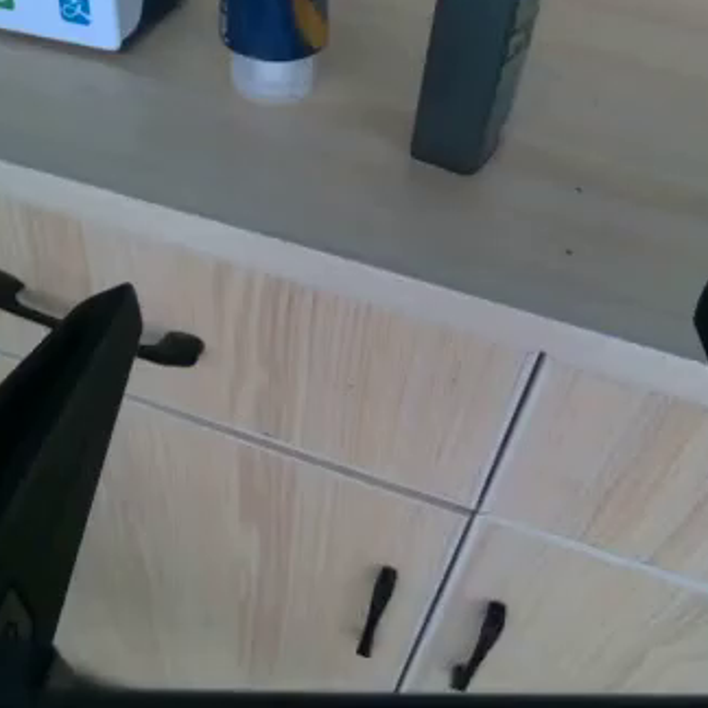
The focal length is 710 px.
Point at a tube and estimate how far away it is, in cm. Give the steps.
Pixel: (269, 3)
Endpoints: (221, 20), (328, 20)
Size in the image = 328 − 221 = 107 px
Physical size ≈ 5.4 cm
Depth = focal length × physical size ÷ size in the image = 710 × 5.4 ÷ 107 = 35.8 cm
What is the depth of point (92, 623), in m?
0.840
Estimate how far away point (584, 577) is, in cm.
43.5
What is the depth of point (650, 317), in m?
0.302
